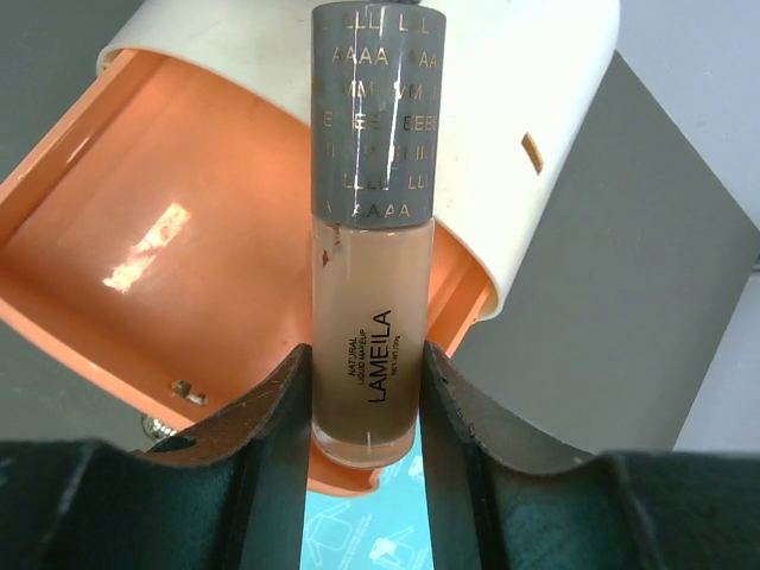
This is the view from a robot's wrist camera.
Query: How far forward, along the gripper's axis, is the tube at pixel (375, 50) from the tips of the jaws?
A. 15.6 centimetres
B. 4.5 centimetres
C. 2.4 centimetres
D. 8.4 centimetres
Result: C
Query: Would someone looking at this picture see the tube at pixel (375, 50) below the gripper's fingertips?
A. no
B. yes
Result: A
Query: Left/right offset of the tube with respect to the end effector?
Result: 0.3 centimetres right
